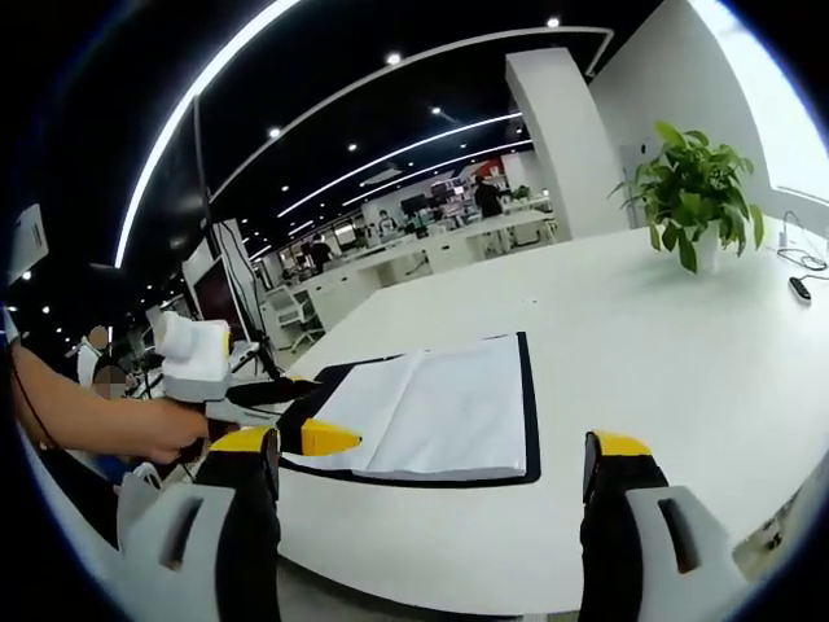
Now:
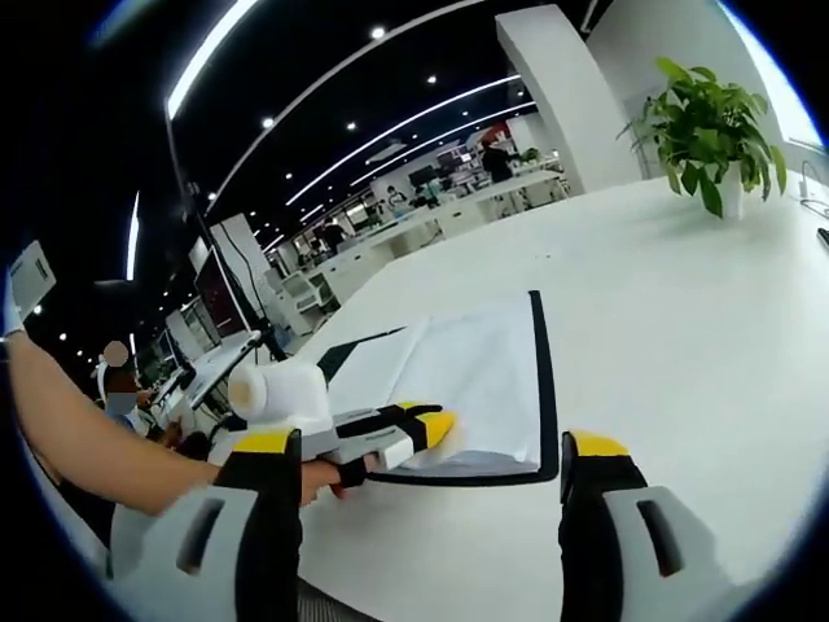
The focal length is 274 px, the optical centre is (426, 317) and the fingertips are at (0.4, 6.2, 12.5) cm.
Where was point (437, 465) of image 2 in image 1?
[438, 472]
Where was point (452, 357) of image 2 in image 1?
[448, 385]
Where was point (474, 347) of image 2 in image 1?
[468, 378]
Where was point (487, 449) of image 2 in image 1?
[484, 459]
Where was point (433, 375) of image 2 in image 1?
[431, 400]
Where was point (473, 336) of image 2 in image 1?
[467, 368]
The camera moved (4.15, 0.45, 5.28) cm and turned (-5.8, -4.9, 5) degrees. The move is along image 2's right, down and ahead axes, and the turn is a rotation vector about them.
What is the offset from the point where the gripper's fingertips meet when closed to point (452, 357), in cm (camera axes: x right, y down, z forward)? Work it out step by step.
Same point in image 1: (448, 385)
Lens distortion: small
Without the rotation = (448, 385) rotated by (5.8, 4.9, -5) degrees = (476, 354)
Shift in x = 476 - 452 = 24 px
Pixels from centre = 476 - 426 = 50 px
Depth = (focal length × move right - pixels from centre × move ahead) / shift = (274 × 4.15 - 50 × 5.28) / 24 = (1137.1 - 264) / 24 = 873.1 / 24 = 36.4 cm
Right of the camera = (x - centre x) × depth / focal length = (452 - 426) × 36.4 / 274 = 3.5 cm
Down from the camera = (y - centre y) × depth / focal length = (357 - 317) × 36.4 / 274 = 5.3 cm
Offset = (right, down, depth) - fingertips = (3.5, 5.3, 36.4) - (0.4, 6.2, 12.5) = (3.1, -0.9, 23.9) cm
Would the fingertips close on that exact spot? no
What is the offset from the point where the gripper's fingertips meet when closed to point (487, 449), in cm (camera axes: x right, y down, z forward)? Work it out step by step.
Same point in image 1: (484, 459)
Lens distortion: too large to triangulate
Estimated depth ≈ 20.7 cm
Right of the camera ≈ 5.2 cm
Down from the camera ≈ 11.0 cm
Offset = (right, down, depth) - fingertips = (5.2, 11.0, 20.7) - (0.4, 6.2, 12.5) = (4.8, 4.8, 8.2) cm
Would the fingertips close on that exact spot? no
